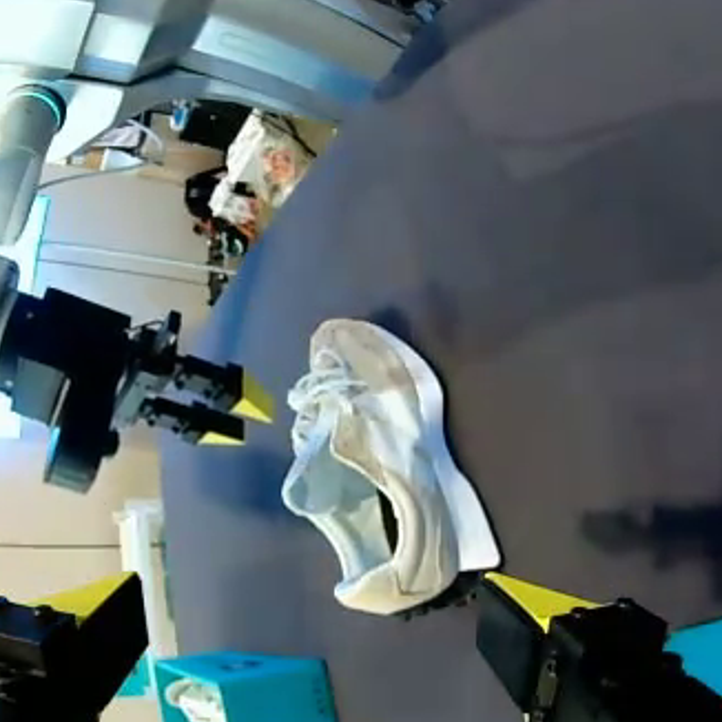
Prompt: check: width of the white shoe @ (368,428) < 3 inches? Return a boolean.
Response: false

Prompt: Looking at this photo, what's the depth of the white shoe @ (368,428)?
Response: 35.0 centimetres

